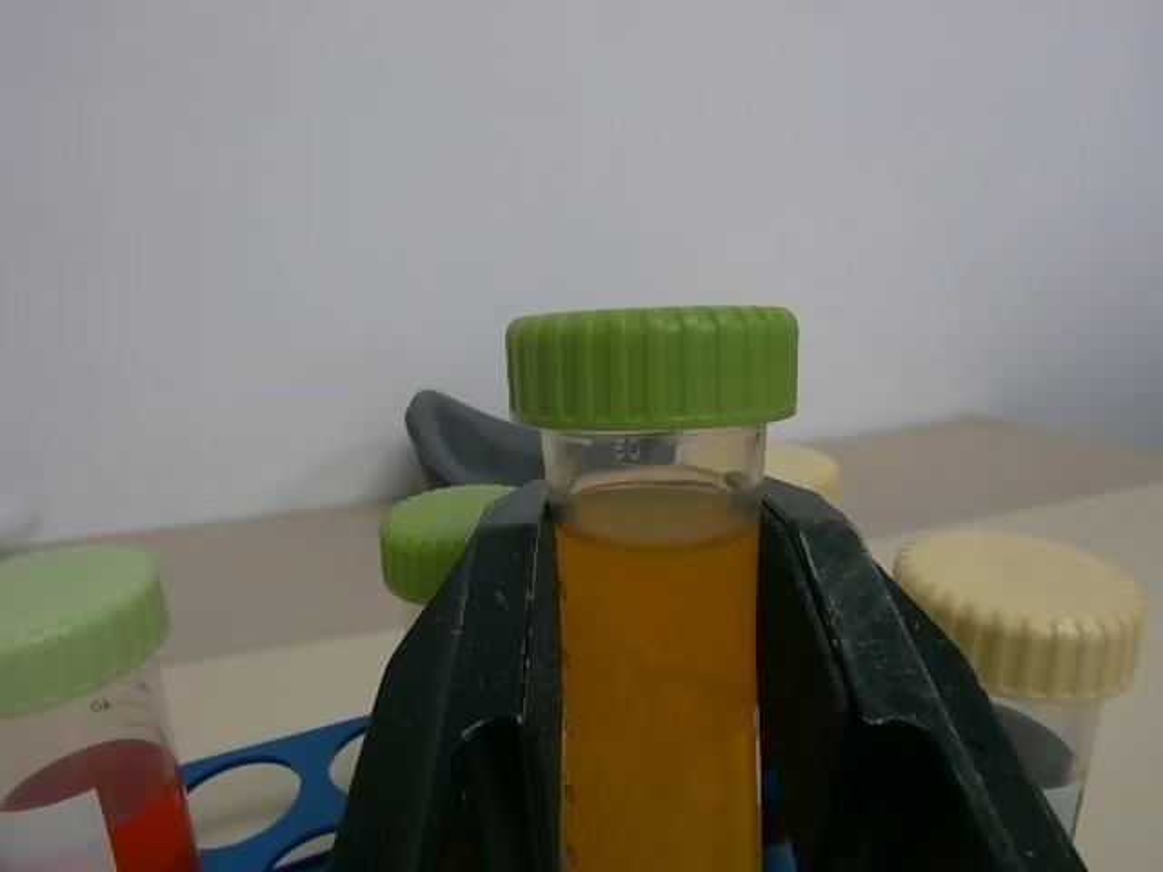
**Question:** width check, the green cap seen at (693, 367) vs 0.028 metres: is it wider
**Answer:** No

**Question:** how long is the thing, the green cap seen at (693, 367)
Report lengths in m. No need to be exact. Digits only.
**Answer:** 0.03

